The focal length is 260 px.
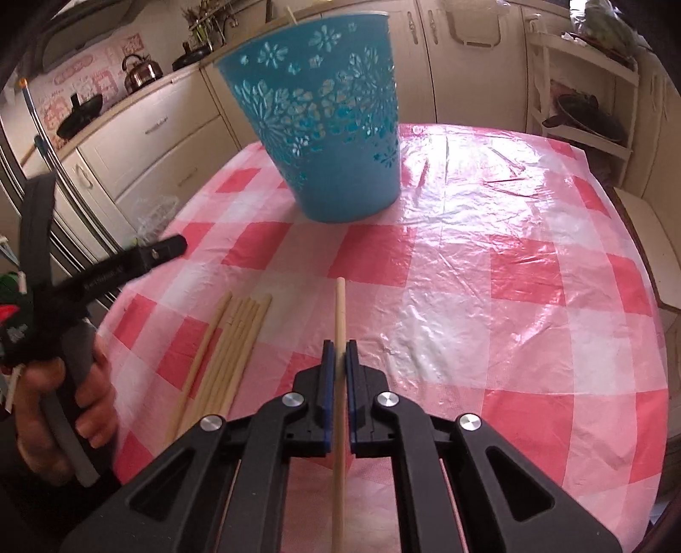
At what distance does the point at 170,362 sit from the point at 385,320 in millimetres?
166

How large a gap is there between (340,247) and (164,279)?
0.194 metres

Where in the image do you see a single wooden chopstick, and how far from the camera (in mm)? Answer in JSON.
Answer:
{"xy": [339, 306], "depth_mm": 143}

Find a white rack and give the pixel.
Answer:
(585,54)

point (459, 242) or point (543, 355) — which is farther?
point (459, 242)

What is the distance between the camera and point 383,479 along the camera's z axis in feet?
0.315

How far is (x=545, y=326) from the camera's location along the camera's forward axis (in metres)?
0.117

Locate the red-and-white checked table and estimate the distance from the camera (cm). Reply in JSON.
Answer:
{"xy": [510, 272], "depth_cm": 14.6}

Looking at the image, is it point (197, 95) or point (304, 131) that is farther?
point (197, 95)

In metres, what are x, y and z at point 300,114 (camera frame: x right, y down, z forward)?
(-0.025, -0.104, 0.135)

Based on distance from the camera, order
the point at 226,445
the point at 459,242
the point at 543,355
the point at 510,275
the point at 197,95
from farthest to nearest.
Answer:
the point at 197,95 → the point at 459,242 → the point at 510,275 → the point at 543,355 → the point at 226,445

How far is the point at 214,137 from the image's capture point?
45.35 inches

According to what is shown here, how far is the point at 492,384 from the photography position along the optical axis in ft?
0.360

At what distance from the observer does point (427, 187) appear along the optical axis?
0.219 m

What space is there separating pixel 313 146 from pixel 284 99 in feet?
0.129

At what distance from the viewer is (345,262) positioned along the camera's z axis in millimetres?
188

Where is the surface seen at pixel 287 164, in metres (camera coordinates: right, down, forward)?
(-0.040, -0.089, 0.177)

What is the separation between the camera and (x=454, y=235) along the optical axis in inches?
6.97

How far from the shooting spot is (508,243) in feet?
0.523

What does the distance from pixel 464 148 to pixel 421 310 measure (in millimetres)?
219

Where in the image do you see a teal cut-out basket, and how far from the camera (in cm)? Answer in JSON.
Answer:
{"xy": [323, 123], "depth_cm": 14.1}
